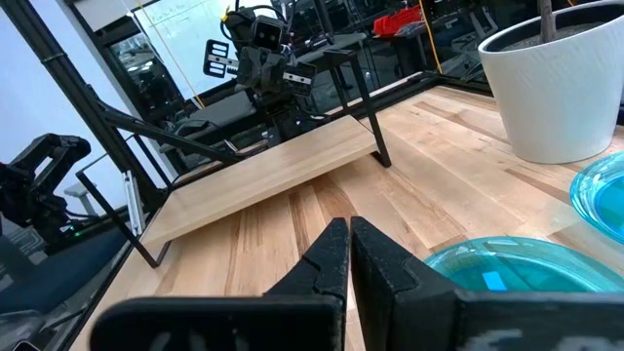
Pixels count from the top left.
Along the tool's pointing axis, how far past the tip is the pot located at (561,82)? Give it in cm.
About 21.3cm, forward only.

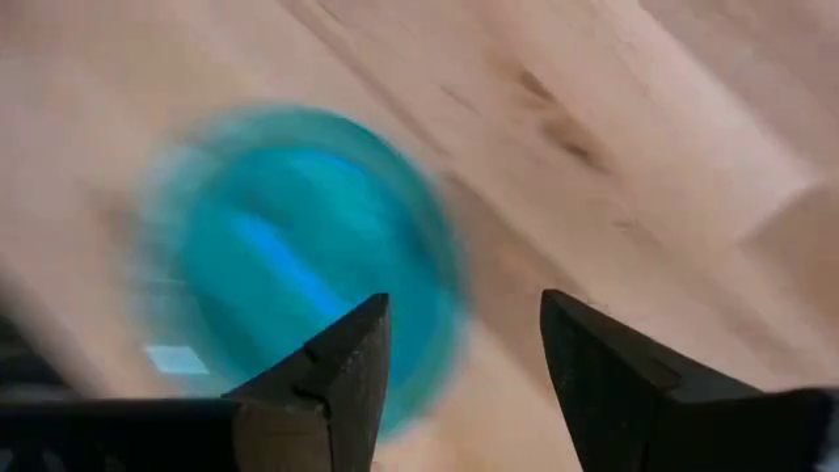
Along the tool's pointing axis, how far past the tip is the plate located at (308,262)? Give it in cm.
About 8.1cm, forward only.

